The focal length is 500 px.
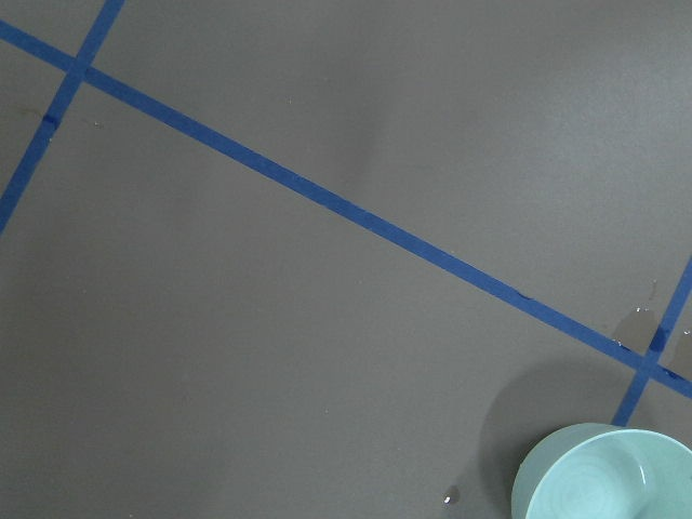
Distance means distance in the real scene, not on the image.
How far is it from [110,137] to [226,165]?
2.81 inches

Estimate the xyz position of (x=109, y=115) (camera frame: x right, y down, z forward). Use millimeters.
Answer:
(-144, -89, 305)

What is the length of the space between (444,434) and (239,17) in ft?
0.951

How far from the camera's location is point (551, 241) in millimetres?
321

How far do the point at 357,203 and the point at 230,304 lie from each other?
10.1 centimetres

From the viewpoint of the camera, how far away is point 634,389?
0.326 meters

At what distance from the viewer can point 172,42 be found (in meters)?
0.306

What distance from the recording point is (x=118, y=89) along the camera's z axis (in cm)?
30.5

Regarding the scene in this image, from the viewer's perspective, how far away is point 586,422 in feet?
1.065

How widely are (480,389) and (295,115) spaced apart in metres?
0.209

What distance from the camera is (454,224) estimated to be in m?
0.318

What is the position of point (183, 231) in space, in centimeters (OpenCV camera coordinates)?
(-10.0, -1.8, 30.9)

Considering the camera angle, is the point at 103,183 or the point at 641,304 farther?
the point at 641,304

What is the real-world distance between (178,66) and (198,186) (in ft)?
0.242

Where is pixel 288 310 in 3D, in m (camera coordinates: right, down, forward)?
(-0.036, 0.031, 0.313)

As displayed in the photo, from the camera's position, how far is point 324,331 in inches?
12.39

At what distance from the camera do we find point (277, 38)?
309mm

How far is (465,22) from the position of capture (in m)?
0.315

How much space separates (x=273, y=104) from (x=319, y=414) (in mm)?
195
